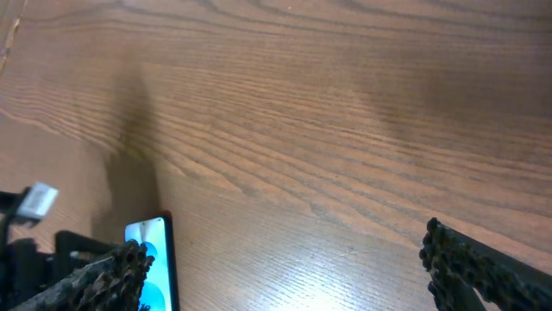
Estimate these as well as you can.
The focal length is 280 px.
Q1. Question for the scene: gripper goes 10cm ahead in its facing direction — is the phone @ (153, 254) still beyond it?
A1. Yes.

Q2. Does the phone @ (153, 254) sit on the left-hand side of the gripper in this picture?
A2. Yes.

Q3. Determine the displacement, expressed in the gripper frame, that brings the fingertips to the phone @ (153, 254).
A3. 14.7cm to the left, then 18.1cm down, then 18.6cm forward.

